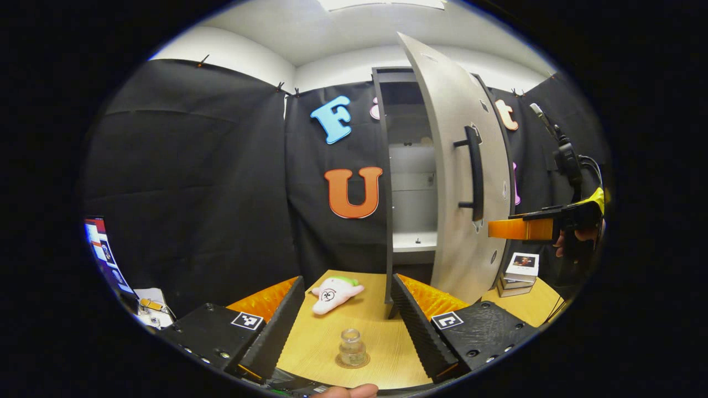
<question>Q: distance between pixel (353, 67) and pixel (347, 127) in centimeters? Answer in JSON.</question>
<answer>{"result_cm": 83.4}</answer>
<question>Is pixel (392, 134) nearer to the camera than pixel (347, 127), or the other way round? Answer in JSON.</question>
<answer>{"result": "pixel (392, 134)"}</answer>
<question>State how much farther from the camera pixel (353, 67) is than pixel (424, 231). (Unit: centimeters) Answer in JSON.</question>
<answer>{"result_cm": 53.6}</answer>
<question>Tell me how far into the scene pixel (333, 189) sits, measured from the camera. (Unit: centimeters) Answer in JSON.</question>
<answer>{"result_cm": 97.9}</answer>
<question>Is pixel (252, 151) at less than 160 centimeters from the camera? Answer in JSON.</question>
<answer>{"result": true}</answer>
<question>distance from pixel (392, 134) to pixel (333, 189) in centimeters? Answer in JSON.</question>
<answer>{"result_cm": 46.9}</answer>
